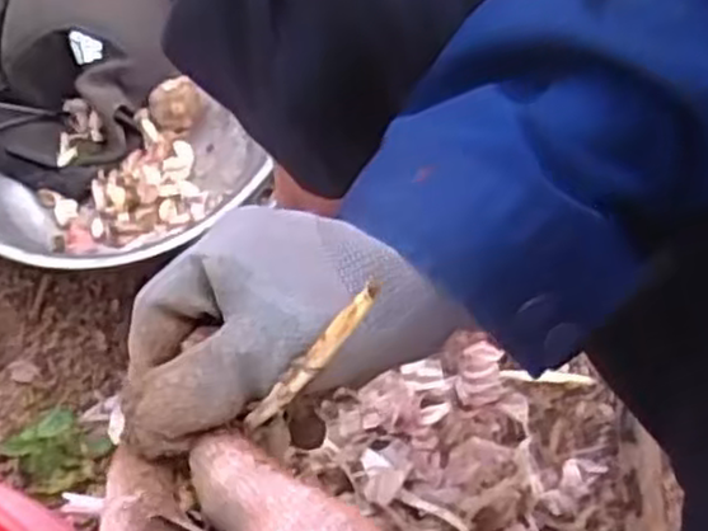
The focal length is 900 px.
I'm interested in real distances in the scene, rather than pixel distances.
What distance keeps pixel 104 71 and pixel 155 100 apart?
0.187ft

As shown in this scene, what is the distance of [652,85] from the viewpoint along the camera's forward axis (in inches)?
14.43

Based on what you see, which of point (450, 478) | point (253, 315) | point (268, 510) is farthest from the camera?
point (450, 478)

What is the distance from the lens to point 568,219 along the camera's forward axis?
0.36 metres

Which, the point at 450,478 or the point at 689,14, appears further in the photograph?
the point at 450,478

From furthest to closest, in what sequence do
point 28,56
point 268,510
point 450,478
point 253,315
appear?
point 28,56 > point 450,478 > point 253,315 > point 268,510

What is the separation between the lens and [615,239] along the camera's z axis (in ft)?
1.23

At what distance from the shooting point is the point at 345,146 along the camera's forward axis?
54.0 centimetres

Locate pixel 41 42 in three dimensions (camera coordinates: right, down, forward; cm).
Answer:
(-30.7, -21.9, 88.1)

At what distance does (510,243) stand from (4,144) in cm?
69.2

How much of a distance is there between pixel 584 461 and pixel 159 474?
557 millimetres

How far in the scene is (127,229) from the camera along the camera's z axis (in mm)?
881

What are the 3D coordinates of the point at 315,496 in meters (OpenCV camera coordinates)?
(-0.013, 0.079, 0.307)

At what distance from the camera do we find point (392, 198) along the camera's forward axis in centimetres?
35.8

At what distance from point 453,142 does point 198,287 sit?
0.382 ft

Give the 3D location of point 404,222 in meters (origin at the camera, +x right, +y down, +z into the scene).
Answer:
(0.020, -0.016, 0.346)

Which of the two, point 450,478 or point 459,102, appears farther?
point 450,478

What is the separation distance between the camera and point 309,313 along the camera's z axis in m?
0.33

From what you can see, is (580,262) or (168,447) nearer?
(168,447)

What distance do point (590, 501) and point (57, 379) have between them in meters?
0.50

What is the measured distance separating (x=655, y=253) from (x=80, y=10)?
2.220 ft

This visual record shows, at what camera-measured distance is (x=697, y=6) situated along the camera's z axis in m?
0.38

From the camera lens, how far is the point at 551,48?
1.270ft
